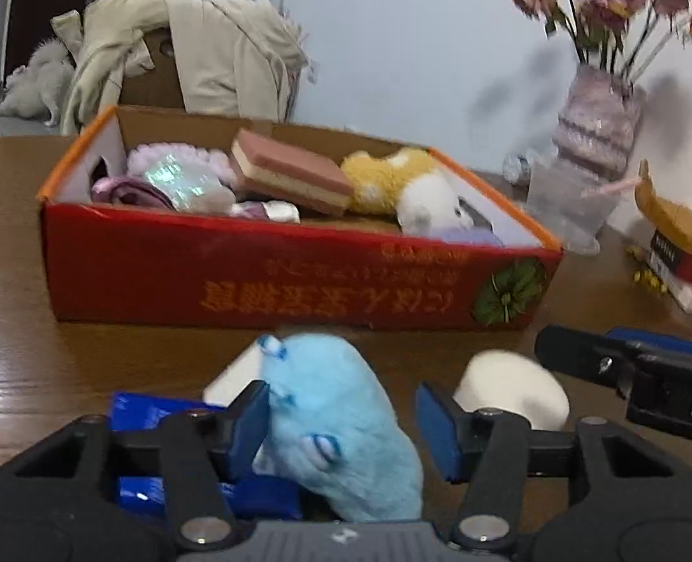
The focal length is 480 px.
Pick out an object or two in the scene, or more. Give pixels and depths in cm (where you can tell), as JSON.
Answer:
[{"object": "blue packet", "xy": [146, 487]}, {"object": "blue plush", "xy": [343, 429], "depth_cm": 14.8}, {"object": "white block", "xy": [232, 381]}]

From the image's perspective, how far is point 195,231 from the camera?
22.3cm

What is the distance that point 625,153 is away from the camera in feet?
2.12

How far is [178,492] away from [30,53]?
4.81 metres

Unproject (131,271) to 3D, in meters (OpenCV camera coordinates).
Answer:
(-0.109, -0.004, 0.226)

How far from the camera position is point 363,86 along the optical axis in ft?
4.81

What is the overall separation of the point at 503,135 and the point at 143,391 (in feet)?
3.10

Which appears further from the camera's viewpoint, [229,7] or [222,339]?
[229,7]

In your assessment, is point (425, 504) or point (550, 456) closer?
point (550, 456)

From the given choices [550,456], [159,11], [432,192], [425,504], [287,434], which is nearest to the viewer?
[550,456]

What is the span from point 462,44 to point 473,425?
3.788 feet

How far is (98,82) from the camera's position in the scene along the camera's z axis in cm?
84.3

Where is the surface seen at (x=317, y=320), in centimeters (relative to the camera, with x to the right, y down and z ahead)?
(-1.7, 2.3, 28.1)

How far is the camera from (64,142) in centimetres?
46.2

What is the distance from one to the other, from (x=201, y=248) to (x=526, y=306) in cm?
22.9

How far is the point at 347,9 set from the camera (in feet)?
5.08

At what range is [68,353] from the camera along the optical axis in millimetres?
213

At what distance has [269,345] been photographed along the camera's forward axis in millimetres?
175
